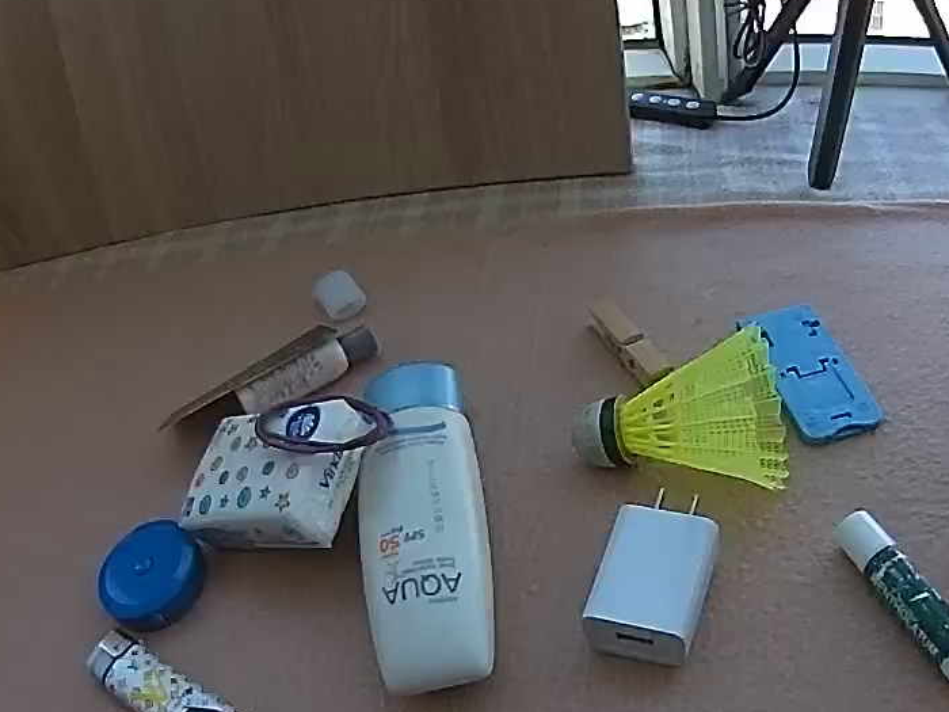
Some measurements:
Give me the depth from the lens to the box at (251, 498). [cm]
29.3cm from the camera.
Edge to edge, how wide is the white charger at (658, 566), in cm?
3.6cm
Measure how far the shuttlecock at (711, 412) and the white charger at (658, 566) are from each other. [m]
Around 0.056m.
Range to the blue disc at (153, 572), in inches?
Somewhere near 11.8in.
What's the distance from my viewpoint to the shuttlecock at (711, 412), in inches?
Somewhere near 11.2in.
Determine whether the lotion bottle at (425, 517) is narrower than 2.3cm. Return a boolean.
false
